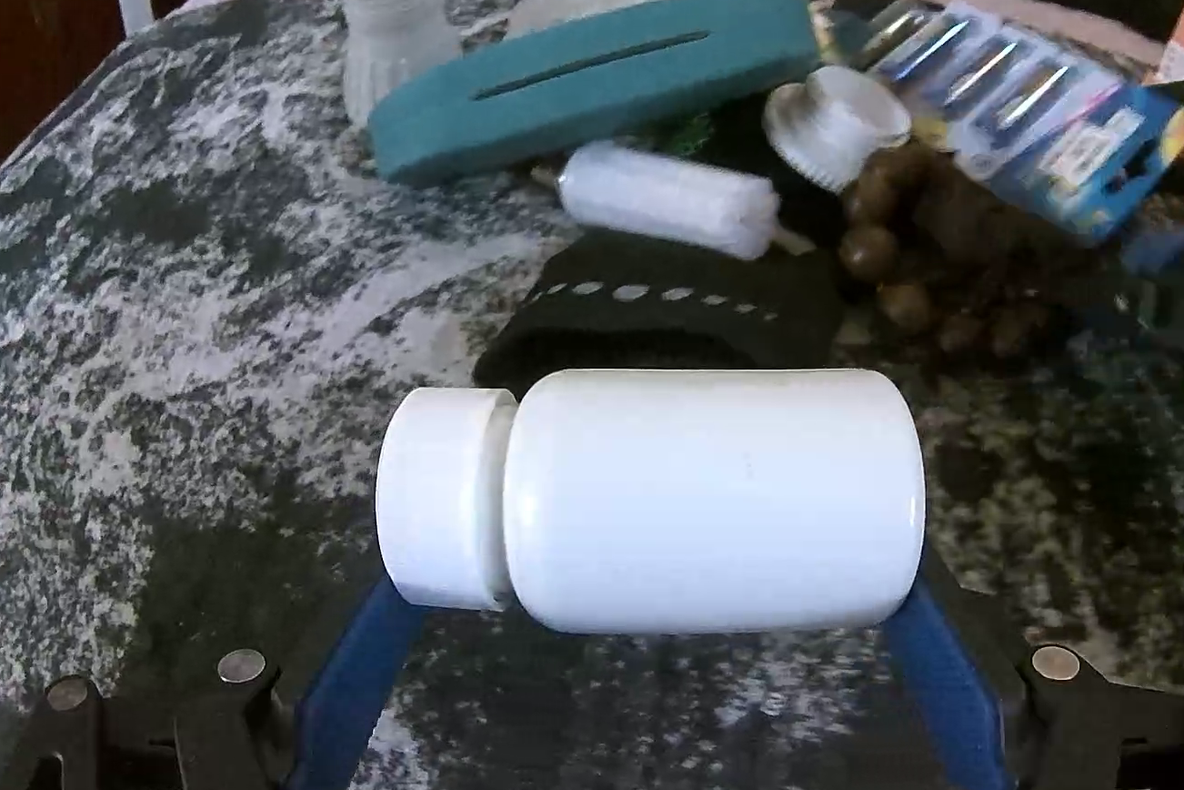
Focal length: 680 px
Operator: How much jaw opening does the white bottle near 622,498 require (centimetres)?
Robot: 3.6 centimetres, roughly.
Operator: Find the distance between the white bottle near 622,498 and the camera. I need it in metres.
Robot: Somewhere near 0.079 metres.
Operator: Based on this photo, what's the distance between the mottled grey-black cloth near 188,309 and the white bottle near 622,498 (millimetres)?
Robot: About 199 millimetres apart.
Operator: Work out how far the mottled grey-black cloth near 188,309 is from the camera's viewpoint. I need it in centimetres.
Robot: Depth: 19.6 centimetres.
